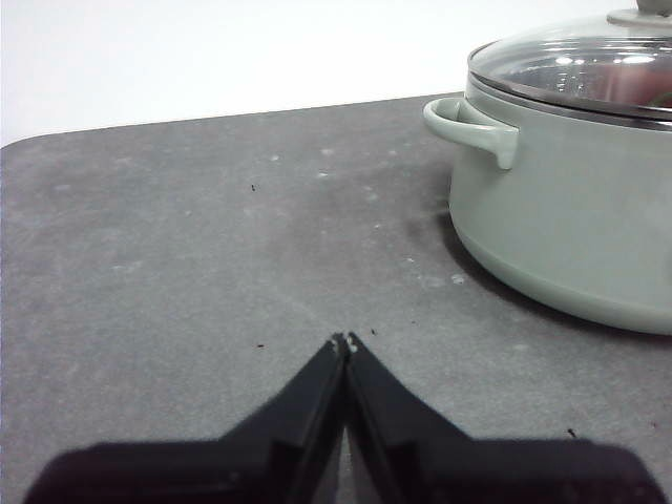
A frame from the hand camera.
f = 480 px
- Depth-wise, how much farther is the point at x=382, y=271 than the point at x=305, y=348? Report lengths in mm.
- 68 mm.
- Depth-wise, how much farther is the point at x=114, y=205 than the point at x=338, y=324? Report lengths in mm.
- 170 mm.
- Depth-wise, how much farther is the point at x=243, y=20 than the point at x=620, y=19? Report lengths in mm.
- 399 mm.
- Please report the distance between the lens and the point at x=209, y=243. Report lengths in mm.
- 416 mm.
